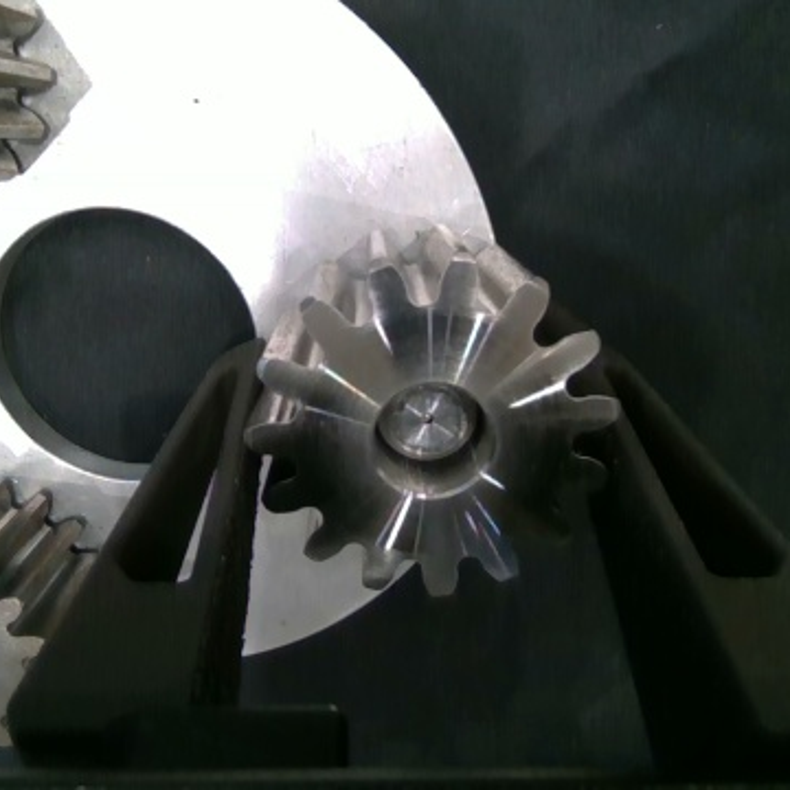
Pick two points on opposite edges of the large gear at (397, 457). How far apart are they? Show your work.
Real size: about 4.6 cm
Endpoints: (324, 558), (531, 277)
Apparent size = sqrt((531 - 324)^2 + (558 - 277)^2) = 349 px
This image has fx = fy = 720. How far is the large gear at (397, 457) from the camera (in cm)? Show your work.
Distance from the camera = focal length * real size / apparent size = 720 * 4.6 / 349 = 9.5 cm
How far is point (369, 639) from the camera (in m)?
0.154
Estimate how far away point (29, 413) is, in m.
0.136
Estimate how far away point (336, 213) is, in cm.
11.6
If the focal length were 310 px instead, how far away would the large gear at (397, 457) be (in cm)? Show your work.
Distance from the camera = focal length * real size / apparent size = 310 * 4.6 / 349 = 4.1 cm
